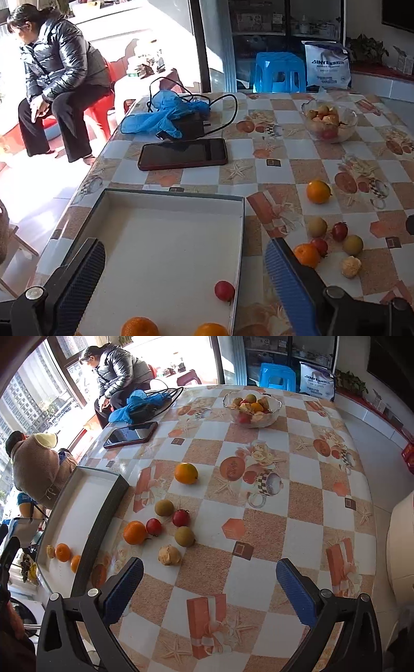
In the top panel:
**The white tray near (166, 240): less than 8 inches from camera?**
no

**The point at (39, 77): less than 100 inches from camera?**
yes

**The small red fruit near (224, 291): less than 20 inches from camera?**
yes

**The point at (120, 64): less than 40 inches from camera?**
no

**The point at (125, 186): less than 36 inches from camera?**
yes

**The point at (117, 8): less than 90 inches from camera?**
yes

